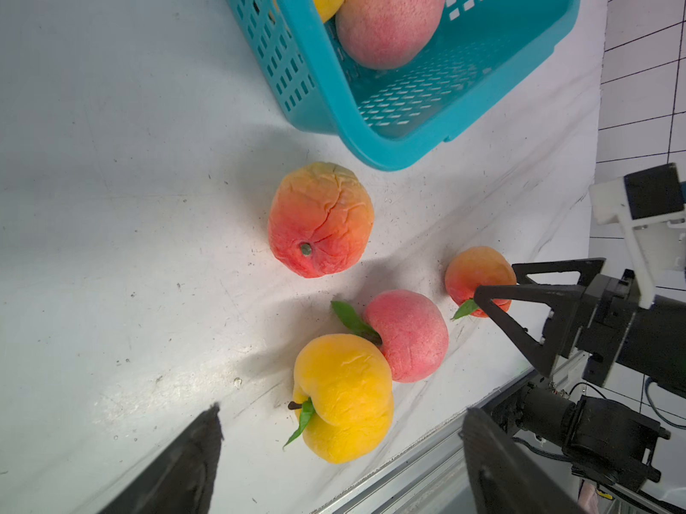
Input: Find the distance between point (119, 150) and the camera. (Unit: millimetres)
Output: 156 millimetres
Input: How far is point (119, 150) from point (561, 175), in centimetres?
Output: 59.6 centimetres
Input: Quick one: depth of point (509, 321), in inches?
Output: 9.6 inches
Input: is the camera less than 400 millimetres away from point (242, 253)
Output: yes
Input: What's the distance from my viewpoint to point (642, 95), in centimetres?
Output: 53.2 centimetres
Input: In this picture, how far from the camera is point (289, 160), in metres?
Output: 0.215 metres
